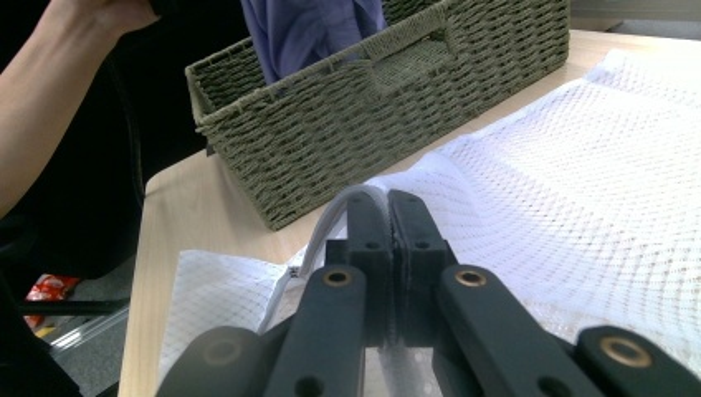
viewer distance to the basket at (348, 133) ... 32.9 cm
the spot at (156, 205) vs the spot at (306, 53) nearer camera ... the spot at (306, 53)
Distance (the spot at (174, 76), the basket at (348, 133)) ... 92.9 cm
Euclidean the spot at (306, 53)–the spot at (663, 151) ... 29.7 cm
